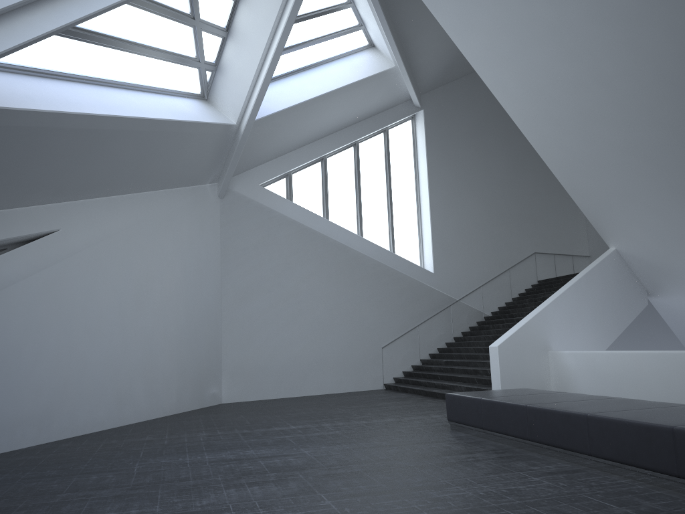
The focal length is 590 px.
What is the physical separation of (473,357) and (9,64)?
12973mm

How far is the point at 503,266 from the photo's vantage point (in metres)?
22.1

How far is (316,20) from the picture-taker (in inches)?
620

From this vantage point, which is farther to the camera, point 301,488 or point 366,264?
point 366,264

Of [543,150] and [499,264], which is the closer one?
[543,150]

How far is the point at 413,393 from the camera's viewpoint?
16.3 m

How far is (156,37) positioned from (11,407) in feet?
23.9

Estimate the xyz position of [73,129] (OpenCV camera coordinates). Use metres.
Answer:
(-4.42, -2.10, 9.76)

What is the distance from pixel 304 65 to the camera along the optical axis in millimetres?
16923

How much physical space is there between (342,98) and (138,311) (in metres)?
8.84

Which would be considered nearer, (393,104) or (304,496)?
(304,496)

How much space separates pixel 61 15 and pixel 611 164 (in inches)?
425

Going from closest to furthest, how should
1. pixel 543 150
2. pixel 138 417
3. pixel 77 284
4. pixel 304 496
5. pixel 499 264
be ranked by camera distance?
pixel 304 496, pixel 77 284, pixel 138 417, pixel 543 150, pixel 499 264

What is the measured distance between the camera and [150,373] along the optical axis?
41.8 feet

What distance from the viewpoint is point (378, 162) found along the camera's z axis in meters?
20.4

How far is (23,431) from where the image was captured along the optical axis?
936 cm

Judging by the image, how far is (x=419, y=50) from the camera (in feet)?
60.6

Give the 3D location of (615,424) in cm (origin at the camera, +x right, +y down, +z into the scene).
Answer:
(274, 168, 596)

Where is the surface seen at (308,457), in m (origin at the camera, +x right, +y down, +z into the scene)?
(-0.43, 2.57, 7.61)

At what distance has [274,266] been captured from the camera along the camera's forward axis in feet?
56.1

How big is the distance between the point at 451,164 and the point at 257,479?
16742 mm

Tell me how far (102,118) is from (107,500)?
675 centimetres

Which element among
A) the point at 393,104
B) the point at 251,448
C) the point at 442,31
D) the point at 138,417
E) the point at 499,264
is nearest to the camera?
the point at 251,448
